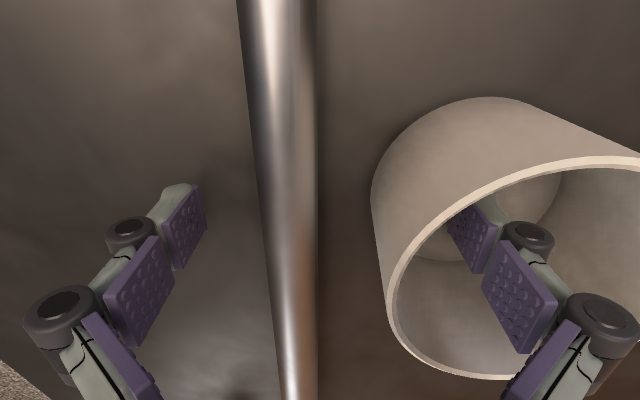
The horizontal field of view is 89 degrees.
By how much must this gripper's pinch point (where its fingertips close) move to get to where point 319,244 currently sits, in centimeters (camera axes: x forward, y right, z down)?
(3.2, -0.3, 2.0)

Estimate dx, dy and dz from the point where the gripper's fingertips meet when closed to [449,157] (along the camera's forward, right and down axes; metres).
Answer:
(-0.043, 0.035, -0.016)

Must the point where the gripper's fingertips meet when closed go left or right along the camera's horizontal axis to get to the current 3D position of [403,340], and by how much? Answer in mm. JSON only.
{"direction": "right", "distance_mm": 25}

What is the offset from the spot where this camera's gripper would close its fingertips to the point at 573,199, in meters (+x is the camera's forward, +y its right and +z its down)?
(-0.004, 0.103, -0.003)

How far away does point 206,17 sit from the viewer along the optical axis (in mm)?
118

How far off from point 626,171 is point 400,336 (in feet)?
0.28

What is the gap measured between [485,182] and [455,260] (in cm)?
10.1

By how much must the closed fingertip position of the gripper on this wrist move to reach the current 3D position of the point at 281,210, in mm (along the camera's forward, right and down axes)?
(-10, -19, 1)

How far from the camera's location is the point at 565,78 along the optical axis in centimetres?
12.6

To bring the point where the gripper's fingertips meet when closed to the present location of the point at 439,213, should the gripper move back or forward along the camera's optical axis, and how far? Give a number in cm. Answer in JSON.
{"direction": "back", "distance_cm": 5.7}

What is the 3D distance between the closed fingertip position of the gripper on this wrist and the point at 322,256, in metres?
0.05

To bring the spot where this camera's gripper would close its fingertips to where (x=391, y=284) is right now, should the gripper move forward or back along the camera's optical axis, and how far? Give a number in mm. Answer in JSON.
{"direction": "back", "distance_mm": 45}

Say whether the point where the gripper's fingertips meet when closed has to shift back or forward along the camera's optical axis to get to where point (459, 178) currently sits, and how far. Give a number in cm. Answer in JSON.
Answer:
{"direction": "back", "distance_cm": 5.4}

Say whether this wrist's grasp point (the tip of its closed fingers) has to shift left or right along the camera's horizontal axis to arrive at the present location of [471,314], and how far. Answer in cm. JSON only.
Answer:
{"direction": "right", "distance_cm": 6.3}

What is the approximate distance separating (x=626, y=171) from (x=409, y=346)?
0.284 feet

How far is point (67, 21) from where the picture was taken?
11.9cm

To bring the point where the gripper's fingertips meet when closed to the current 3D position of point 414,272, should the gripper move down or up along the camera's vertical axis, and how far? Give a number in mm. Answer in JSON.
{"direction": "down", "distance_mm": 31}

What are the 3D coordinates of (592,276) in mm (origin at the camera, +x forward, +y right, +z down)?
(124, 104, 29)

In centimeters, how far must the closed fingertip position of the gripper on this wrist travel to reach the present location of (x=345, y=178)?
1.9

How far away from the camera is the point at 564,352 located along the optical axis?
71 millimetres
